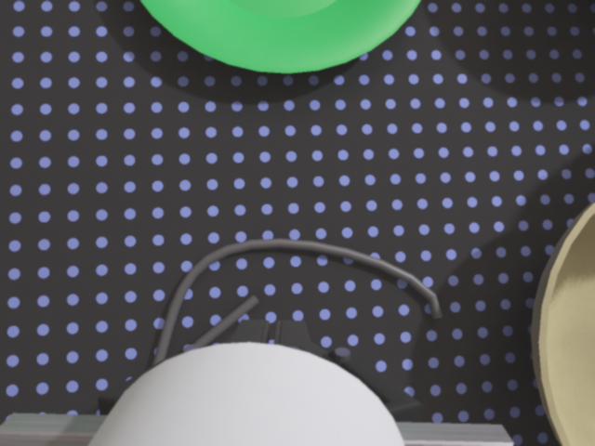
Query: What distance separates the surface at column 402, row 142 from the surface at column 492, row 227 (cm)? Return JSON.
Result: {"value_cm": 6.4}
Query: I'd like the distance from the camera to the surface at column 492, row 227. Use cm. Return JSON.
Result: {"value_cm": 19.0}
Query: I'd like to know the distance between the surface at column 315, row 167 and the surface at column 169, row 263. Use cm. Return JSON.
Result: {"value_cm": 8.6}
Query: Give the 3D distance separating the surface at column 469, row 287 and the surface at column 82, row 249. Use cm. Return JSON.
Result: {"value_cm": 19.2}
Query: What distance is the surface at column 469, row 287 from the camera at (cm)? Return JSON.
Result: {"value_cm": 18.6}
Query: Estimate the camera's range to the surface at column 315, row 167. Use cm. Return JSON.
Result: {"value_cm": 18.6}
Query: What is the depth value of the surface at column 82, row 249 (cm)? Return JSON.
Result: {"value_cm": 17.5}
